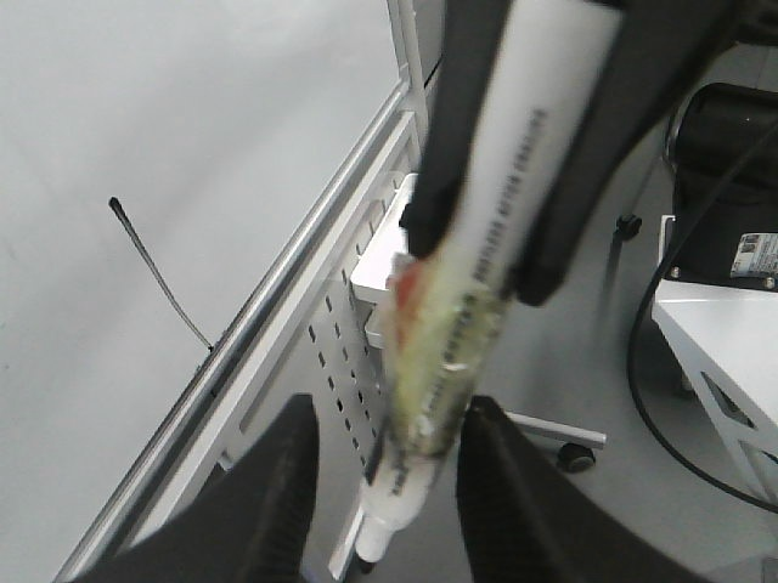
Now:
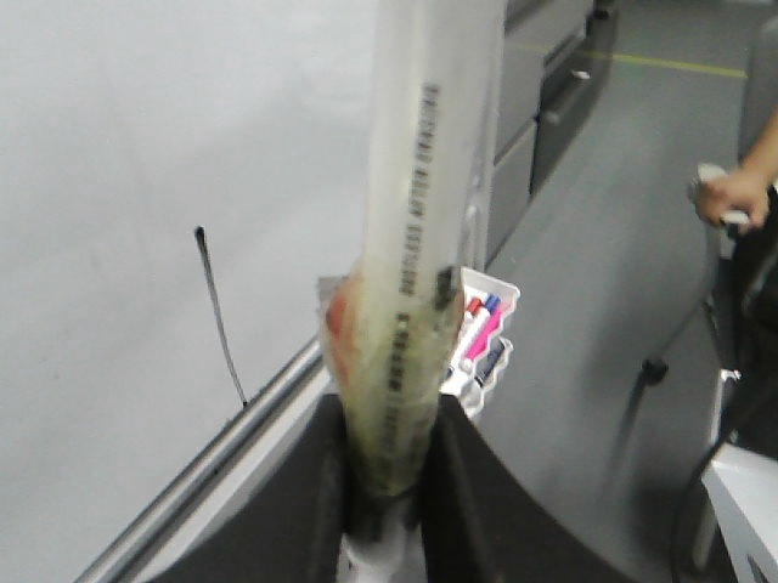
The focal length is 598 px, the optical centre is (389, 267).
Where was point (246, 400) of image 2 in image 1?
[211, 345]
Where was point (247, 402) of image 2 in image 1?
[213, 347]
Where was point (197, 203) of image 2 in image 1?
[99, 176]
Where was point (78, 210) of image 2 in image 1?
out of view
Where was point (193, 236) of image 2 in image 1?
[109, 207]
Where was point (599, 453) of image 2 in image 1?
[586, 312]
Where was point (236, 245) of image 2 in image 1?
[155, 207]
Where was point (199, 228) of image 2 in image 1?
[113, 199]
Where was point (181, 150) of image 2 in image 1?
[65, 128]
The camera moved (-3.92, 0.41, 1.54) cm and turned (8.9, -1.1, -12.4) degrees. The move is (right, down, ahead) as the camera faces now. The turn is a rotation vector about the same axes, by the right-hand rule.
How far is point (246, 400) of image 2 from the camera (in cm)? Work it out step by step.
Same point in image 1: (211, 345)
Lens distortion: small
Without the rotation = (211, 345) rotated by (-8.9, 1.1, 12.4) degrees = (196, 400)
Parallax in x = 196 - 246 = -50 px
Pixels from centre = 196 - 389 = -193 px
Depth = (focal length × move right - pixels from centre × move ahead) / parallax = (598 × (-3.92) - (-193) × 1.54) / (-50) = (-2344.16 - (-297.22)) / (-50) = -2046.94 / (-50) = 40.9 cm
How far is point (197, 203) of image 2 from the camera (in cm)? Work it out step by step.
Same point in image 1: (99, 176)
Lens distortion: small
Without the rotation = (99, 176) rotated by (-8.9, 1.1, 12.4) degrees = (134, 212)
Parallax in x = 134 - 197 = -63 px
Pixels from centre = 134 - 389 = -255 px
Depth = (focal length × move right - pixels from centre × move ahead) / parallax = (598 × (-3.92) - (-255) × 1.54) / (-63) = (-2344.16 - (-392.7)) / (-63) = -1951.46 / (-63) = 31.0 cm
